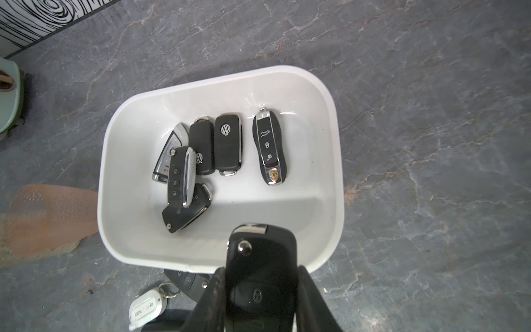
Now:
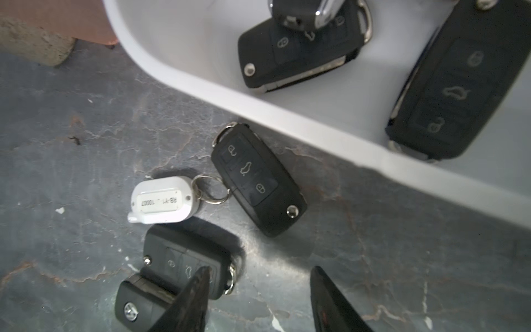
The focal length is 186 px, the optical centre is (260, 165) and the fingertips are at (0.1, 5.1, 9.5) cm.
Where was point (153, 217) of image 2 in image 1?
[143, 320]
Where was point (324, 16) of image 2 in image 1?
[187, 203]
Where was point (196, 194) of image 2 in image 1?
[162, 295]
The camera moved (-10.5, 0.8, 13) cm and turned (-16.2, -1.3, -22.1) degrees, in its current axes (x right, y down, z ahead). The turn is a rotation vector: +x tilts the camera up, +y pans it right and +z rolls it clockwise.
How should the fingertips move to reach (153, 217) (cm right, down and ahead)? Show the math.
Same point in image 1: (143, 320)
Lens distortion: small
Corrected for the turn = (143, 320) rotated by (16.2, 1.3, 22.1) degrees = (131, 203)
Parallax in x = 131 - 153 = -22 px
Pixels from centre = 131 - 260 = -129 px
Depth = (focal length × move right - pixels from centre × move ahead) / parallax = (186 × (-10.5) - (-129) × 13) / (-22) = (-1953 - (-1677)) / (-22) = -276 / (-22) = 12.5 cm
Right of the camera ≈ -7.1 cm
Down from the camera ≈ 3.3 cm
From the fingertips = (right, down, depth) - fingertips = (-7.1, 3.3, 12.5) - (0.1, 5.1, 9.5) = (-7.2, -1.8, 3.0) cm
Is that point where the fingertips would close? no
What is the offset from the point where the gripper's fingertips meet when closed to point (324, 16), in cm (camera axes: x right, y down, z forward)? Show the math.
Same point in image 1: (187, 203)
Lens distortion: small
Corrected for the turn = (187, 203) rotated by (16.2, 1.3, 22.1) degrees = (193, 122)
Parallax in x = 193 - 324 = -131 px
Pixels from centre = 193 - 260 = -67 px
Depth = (focal length × move right - pixels from centre × move ahead) / parallax = (186 × (-10.5) - (-67) × 13) / (-131) = (-1953 - (-871)) / (-131) = -1082 / (-131) = 8.3 cm
Right of the camera ≈ 2.9 cm
Down from the camera ≈ -6.2 cm
From the fingertips = (right, down, depth) - fingertips = (2.9, -6.2, 8.3) - (0.1, 5.1, 9.5) = (2.8, -11.3, -1.2) cm
Is that point where the fingertips would close? no
